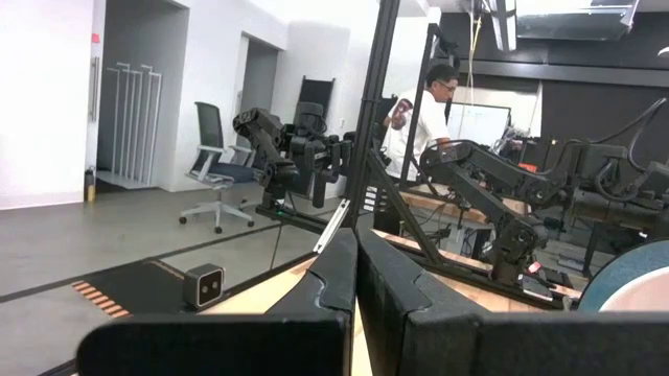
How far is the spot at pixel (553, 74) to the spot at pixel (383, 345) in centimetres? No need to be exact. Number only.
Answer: 478
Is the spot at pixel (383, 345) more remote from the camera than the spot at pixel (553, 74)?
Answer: No.
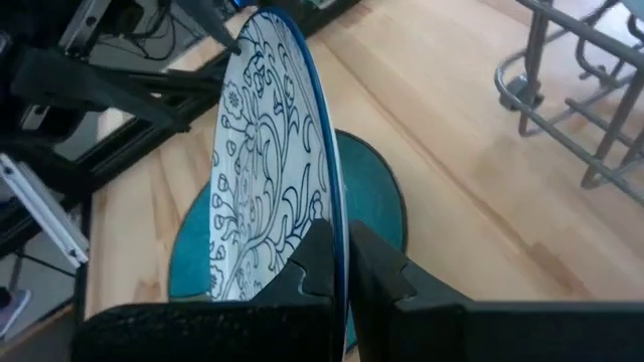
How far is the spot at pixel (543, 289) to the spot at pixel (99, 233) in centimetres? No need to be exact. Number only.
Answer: 46
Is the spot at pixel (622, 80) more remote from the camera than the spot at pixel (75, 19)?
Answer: Yes.
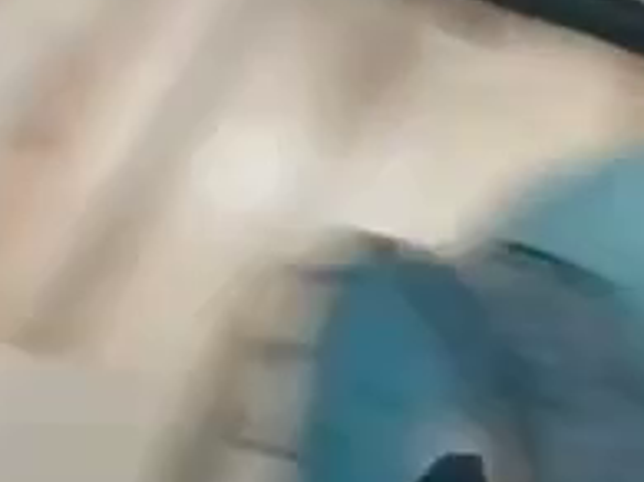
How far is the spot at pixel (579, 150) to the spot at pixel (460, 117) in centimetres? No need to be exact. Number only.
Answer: 6
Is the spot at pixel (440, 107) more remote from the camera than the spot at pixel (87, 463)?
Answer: Yes.
